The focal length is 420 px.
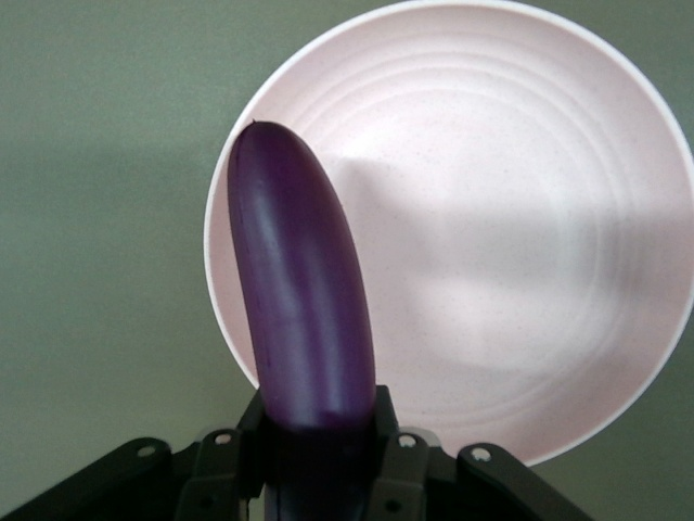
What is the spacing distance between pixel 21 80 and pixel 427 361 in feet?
0.793

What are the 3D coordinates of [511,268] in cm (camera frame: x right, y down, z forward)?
(7.2, 0.2, 18.8)

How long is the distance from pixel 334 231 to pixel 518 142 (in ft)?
0.331

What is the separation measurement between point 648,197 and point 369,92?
0.119 metres

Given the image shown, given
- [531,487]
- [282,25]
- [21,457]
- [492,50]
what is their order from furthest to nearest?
1. [21,457]
2. [282,25]
3. [492,50]
4. [531,487]

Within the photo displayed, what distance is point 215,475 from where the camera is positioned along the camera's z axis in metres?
0.094

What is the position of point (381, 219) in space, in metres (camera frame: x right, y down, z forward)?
(0.014, -0.020, 0.190)

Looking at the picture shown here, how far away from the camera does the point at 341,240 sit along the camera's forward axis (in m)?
0.126

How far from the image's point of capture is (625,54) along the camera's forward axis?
169mm

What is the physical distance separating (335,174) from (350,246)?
2.67 inches

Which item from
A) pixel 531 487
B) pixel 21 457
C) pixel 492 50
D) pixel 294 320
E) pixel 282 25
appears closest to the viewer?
pixel 531 487

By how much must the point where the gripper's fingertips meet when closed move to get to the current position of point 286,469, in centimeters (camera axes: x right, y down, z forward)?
(-0.9, -0.1, -3.9)

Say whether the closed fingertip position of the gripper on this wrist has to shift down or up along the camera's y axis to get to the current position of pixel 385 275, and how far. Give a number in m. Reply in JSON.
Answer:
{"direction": "up", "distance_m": 0.058}

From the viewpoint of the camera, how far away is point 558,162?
6.91 inches

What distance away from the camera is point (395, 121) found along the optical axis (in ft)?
0.592

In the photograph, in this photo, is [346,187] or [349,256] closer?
[349,256]

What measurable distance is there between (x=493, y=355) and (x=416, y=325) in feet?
0.126

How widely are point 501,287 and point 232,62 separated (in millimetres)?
159

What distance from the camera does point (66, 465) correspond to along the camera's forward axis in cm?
25.1

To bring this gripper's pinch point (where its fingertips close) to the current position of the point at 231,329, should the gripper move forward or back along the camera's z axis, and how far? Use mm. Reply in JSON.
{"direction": "forward", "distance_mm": 23}

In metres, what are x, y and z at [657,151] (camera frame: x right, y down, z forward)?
(0.114, -0.042, 0.155)

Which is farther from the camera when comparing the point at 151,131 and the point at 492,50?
the point at 151,131

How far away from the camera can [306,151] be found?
0.129 metres

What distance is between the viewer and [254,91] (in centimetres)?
19.1

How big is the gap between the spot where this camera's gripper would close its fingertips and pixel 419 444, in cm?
5.7

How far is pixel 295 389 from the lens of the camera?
0.398 ft

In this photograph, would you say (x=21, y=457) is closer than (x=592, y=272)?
No
